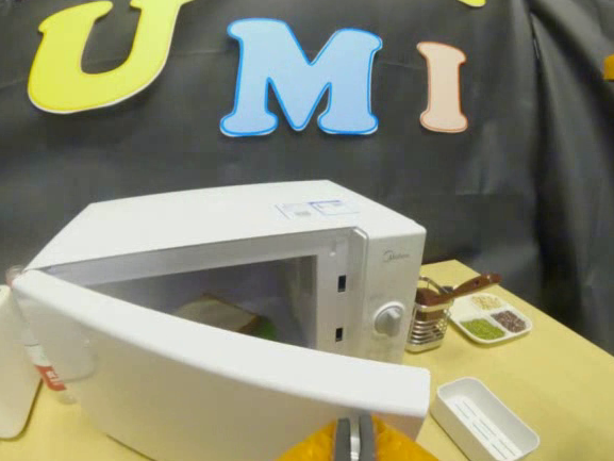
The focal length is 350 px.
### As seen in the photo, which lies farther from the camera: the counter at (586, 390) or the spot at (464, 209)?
spot at (464, 209)

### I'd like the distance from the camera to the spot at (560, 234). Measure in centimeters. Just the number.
85.2

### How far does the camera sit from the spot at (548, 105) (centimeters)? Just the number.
82.4

